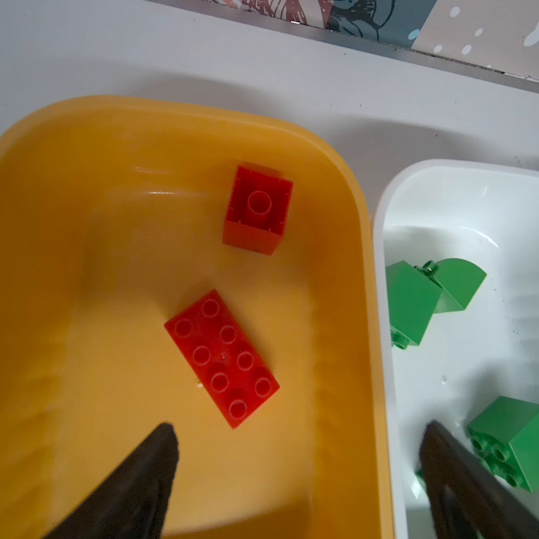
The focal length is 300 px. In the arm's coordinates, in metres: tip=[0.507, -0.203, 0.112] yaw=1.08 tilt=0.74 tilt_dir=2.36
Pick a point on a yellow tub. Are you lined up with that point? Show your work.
Yellow tub: at (90, 249)
Going straight down, the gripper lands at: (259, 397)
Offset right in the image ≈ -0.096 m
Offset up in the image ≈ 0.075 m
Image right, in the arm's axes = (cos(yaw), sin(yaw)) = (cos(1.08), sin(1.08)) = (0.471, 0.882)
Image up, in the arm's axes = (-sin(yaw), cos(yaw)) = (-0.882, 0.471)
Move = offset right × image right + offset up × image up = -0.096 × (0.471, 0.882) + 0.075 × (-0.882, 0.471) = (-0.111, -0.049) m
Target = tip + move = (0.507, -0.203) + (-0.111, -0.049) = (0.396, -0.252) m
Distance to move = √((-0.111)² + (-0.049)²) = 0.121 m
Lined up (within 0.02 m)? 0.121 ≥ 0.02, so no
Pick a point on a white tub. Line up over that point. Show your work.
White tub: at (536, 343)
Going straight down, the gripper lands at: (259, 397)
Offset right in the image ≈ 0.205 m
Offset up in the image ≈ 0.024 m
Image right, in the arm's axes = (cos(yaw), sin(yaw)) = (cos(1.08), sin(1.08)) = (0.471, 0.882)
Image up, in the arm's axes = (-sin(yaw), cos(yaw)) = (-0.882, 0.471)
Move = offset right × image right + offset up × image up = 0.205 × (0.471, 0.882) + 0.024 × (-0.882, 0.471) = (0.075, 0.192) m
Target = tip + move = (0.507, -0.203) + (0.075, 0.192) = (0.582, -0.011) m
Distance to move = √(0.075² + 0.192²) = 0.206 m
Lined up before moving (within 0.02 m)? 0.206 ≥ 0.02, so no
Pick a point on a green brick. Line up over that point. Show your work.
Green brick: at (515, 439)
Going straight down, the gripper lands at: (259, 397)
Offset right in the image ≈ 0.156 m
Offset up in the image ≈ -0.028 m
Image right, in the arm's axes = (cos(yaw), sin(yaw)) = (cos(1.08), sin(1.08)) = (0.471, 0.882)
Image up, in the arm's axes = (-sin(yaw), cos(yaw)) = (-0.882, 0.471)
Move = offset right × image right + offset up × image up = 0.156 × (0.471, 0.882) + (-0.028) × (-0.882, 0.471) = (0.098, 0.124) m
Target = tip + move = (0.507, -0.203) + (0.098, 0.124) = (0.605, -0.079) m
Distance to move = √(0.098² + 0.124²) = 0.158 m
Lined up before moving (within 0.02 m)? 0.158 ≥ 0.02, so no
